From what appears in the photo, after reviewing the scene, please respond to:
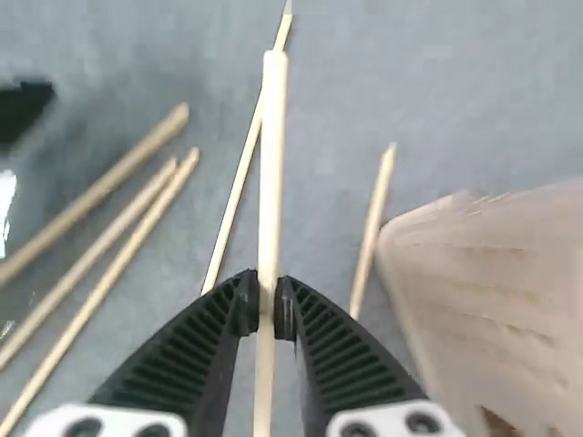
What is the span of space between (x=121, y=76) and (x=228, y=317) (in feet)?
0.59

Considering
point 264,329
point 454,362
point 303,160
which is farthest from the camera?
point 303,160

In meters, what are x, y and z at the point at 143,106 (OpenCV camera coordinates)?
(-0.089, -0.063, 0.233)

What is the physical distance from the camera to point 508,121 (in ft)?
0.89

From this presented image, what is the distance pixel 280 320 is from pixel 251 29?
7.39 inches

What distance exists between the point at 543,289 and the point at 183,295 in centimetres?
18.1

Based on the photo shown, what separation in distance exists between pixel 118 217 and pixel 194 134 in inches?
2.49

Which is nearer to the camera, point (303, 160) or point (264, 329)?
point (264, 329)

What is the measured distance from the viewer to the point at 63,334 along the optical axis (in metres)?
0.23

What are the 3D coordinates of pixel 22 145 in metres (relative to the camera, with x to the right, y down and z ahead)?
(-0.150, -0.040, 0.222)

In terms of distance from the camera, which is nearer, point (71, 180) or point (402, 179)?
point (71, 180)

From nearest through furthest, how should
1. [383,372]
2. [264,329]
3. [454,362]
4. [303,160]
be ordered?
1. [383,372]
2. [264,329]
3. [454,362]
4. [303,160]

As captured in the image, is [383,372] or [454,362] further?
[454,362]

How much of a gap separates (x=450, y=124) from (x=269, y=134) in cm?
17.7

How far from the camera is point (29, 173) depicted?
0.733 feet

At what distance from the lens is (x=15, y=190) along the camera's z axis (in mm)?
222

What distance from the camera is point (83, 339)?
22.8cm

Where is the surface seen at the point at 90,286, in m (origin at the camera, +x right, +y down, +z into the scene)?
(-0.117, 0.037, 0.229)

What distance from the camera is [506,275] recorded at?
150mm

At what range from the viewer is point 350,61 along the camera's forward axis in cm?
25.2

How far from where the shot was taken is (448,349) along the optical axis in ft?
0.73

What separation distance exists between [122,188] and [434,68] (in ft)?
0.67

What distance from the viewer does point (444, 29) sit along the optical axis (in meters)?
0.26
